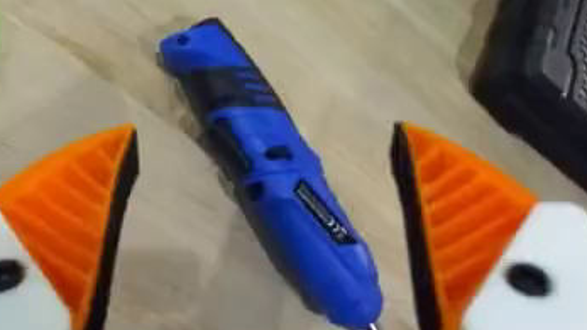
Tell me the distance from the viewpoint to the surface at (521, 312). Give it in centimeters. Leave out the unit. 11.8
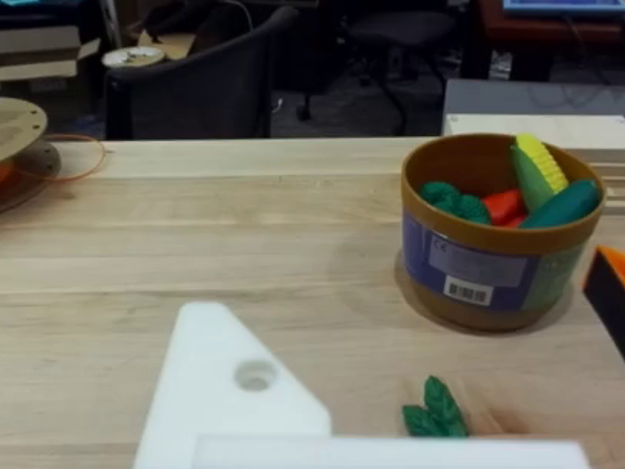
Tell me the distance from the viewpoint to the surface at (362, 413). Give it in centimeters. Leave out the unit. 34.5
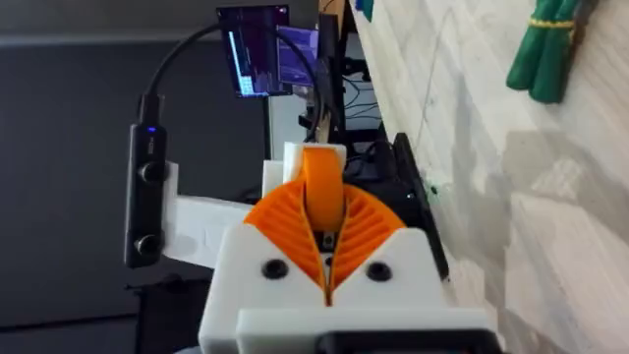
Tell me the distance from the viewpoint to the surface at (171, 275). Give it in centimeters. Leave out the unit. 172.9
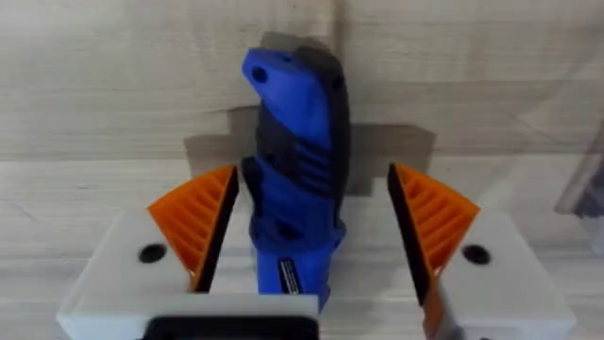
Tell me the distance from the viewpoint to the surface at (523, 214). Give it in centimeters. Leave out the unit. 24.1
